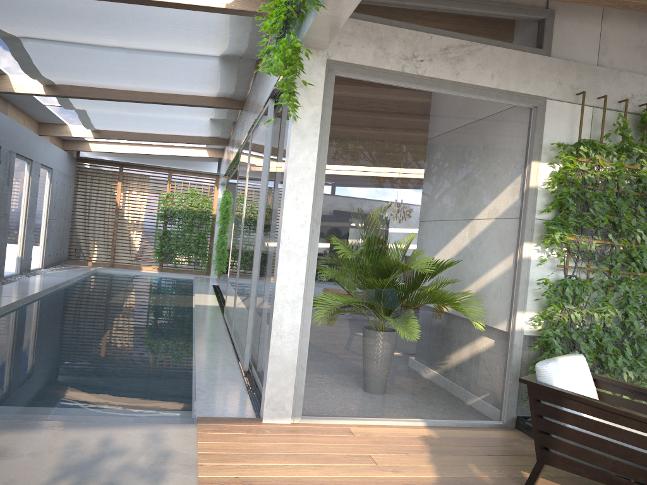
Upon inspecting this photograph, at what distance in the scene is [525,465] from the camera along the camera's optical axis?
3675 mm

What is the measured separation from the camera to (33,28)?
607 centimetres

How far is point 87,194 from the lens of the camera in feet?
55.1

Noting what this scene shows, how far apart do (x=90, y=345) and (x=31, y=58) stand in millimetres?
3915

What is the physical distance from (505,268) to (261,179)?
2522mm

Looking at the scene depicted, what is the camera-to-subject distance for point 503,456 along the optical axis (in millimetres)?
3795

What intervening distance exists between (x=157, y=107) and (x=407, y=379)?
24.9 feet

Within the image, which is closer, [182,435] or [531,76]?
[182,435]

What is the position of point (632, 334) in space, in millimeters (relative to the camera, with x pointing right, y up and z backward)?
(2606, -776, -4731)

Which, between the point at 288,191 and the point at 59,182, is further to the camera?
the point at 59,182

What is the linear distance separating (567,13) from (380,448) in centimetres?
368

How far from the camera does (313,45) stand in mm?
3969

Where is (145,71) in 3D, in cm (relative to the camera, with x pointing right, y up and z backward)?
(-247, 238, -779)

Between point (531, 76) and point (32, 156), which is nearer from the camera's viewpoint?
point (531, 76)

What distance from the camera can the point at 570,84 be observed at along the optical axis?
4.50 meters

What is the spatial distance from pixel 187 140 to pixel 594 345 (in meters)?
10.8

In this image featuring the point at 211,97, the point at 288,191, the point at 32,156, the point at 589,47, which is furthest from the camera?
the point at 32,156

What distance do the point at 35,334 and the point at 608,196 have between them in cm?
623

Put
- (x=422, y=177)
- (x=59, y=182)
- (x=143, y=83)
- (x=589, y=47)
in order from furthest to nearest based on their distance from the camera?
(x=59, y=182), (x=143, y=83), (x=589, y=47), (x=422, y=177)

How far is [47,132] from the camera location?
41.2 ft

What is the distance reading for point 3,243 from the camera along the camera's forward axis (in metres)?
10.7

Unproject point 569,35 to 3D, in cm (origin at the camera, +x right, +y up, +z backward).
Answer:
(199, 167, -453)

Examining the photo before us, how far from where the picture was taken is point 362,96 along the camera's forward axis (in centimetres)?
417
